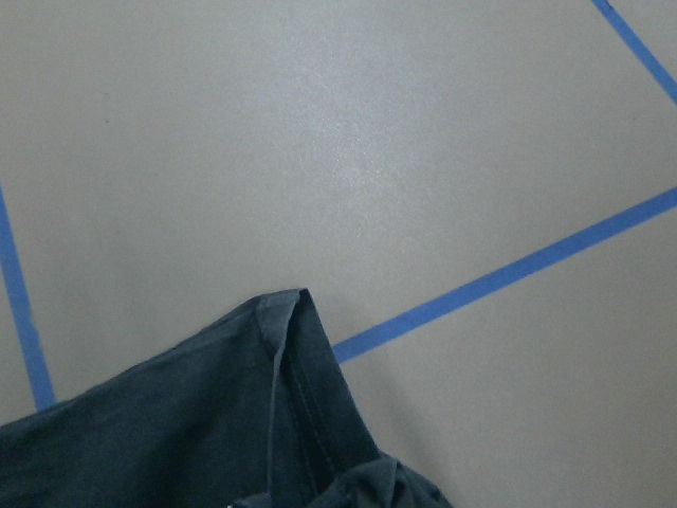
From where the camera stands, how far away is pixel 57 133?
0.979 ft

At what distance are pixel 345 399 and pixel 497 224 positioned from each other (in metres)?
0.126

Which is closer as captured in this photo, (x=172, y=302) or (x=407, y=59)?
(x=172, y=302)

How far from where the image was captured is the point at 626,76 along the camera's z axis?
30.2cm

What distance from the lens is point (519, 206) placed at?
0.900 ft

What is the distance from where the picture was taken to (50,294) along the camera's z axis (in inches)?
10.39

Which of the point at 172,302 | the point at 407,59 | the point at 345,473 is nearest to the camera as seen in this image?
the point at 345,473

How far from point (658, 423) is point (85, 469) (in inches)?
10.61

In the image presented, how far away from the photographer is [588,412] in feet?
0.776

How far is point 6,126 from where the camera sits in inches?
11.87

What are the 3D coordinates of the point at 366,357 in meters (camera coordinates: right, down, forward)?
(0.014, 0.053, 0.248)

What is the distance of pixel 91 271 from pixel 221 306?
0.249ft

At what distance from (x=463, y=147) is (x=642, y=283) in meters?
0.121

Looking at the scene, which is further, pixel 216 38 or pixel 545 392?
pixel 216 38

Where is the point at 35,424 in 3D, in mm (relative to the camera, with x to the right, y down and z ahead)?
(-145, 82, 232)

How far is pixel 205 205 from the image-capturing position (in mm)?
279

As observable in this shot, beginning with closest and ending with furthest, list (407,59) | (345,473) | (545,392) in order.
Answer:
(345,473) → (545,392) → (407,59)

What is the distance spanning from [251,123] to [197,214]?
6.6 cm

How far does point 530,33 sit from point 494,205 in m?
0.127

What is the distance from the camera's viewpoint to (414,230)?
271mm

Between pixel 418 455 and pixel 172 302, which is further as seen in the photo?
pixel 172 302

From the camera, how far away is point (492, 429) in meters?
0.235

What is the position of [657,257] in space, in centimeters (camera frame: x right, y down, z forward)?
(17.0, 0.3, 26.2)
